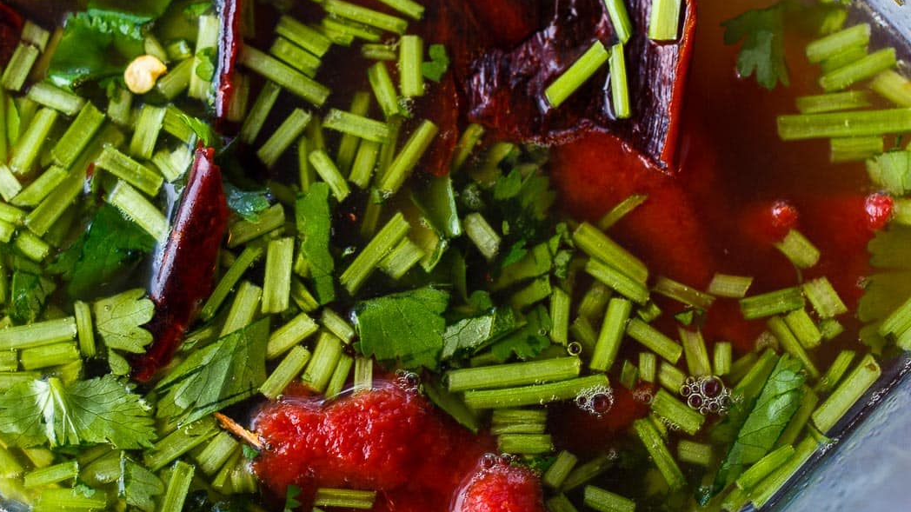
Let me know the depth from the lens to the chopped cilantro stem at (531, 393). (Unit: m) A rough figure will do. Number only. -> 0.16
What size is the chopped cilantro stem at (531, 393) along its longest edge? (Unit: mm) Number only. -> 17
